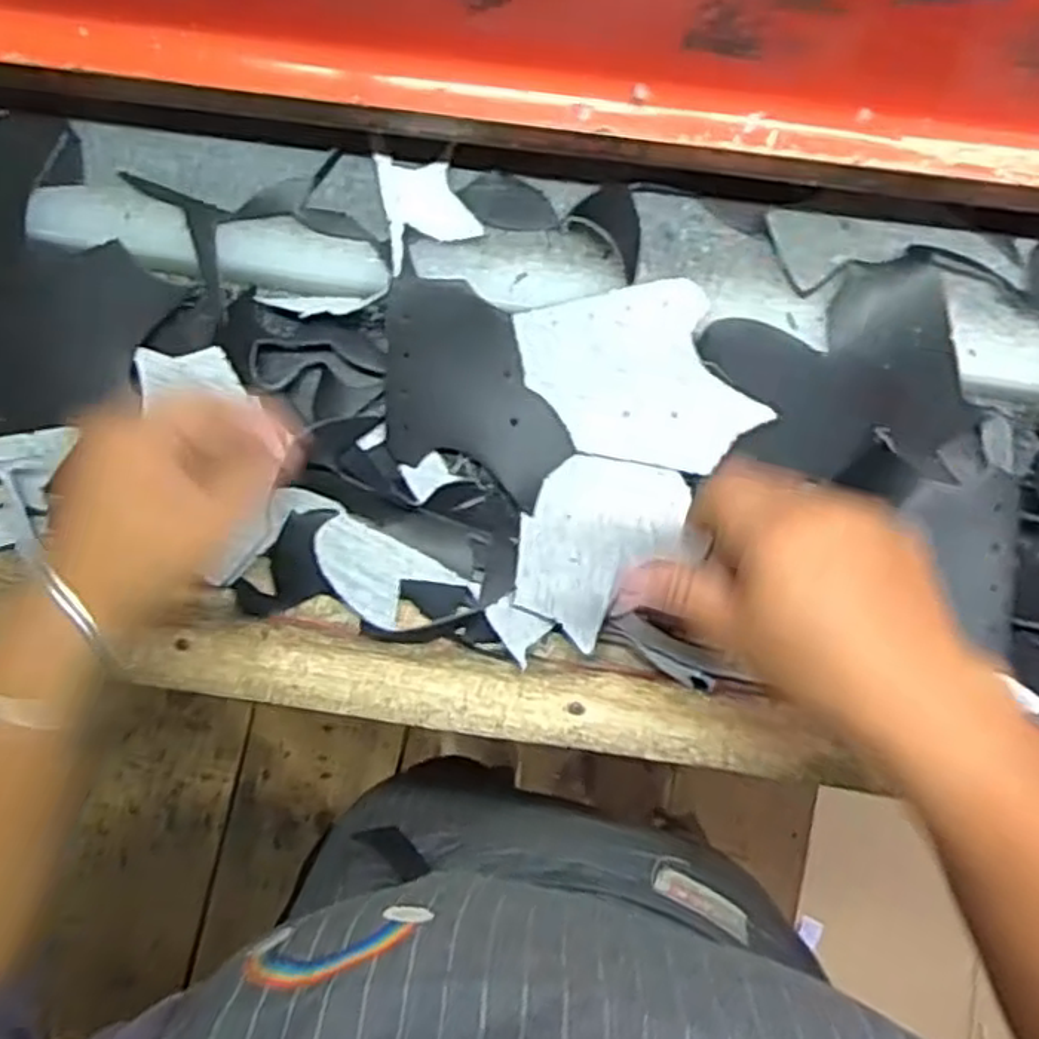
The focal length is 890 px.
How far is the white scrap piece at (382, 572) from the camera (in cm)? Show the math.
Edge pixels: (332, 516), (476, 590)
Physical size: about 8.7 cm
Apparent size = sqrt((476 - 332)^2 + (590 - 516)^2) = 162 px
Distance from the camera = focal length * physical size / apparent size = 890 * 8.7 / 162 = 47.8 cm
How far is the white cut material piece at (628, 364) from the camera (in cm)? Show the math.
Edge pixels: (514, 317), (774, 417)
Physical size: about 15.4 cm
Apparent size = sqrt((774 - 514)^2 + (417 - 317)^2) = 279 px
Distance from the camera = focal length * physical size / apparent size = 890 * 15.4 / 279 = 49.1 cm
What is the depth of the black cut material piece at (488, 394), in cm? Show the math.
Edge pixels: (399, 279), (528, 511)
Physical size: about 14.8 cm
Apparent size = sqrt((528 - 399)^2 + (511 - 279)^2) = 265 px
Distance from the camera = focal length * physical size / apparent size = 890 * 14.8 / 265 = 49.7 cm
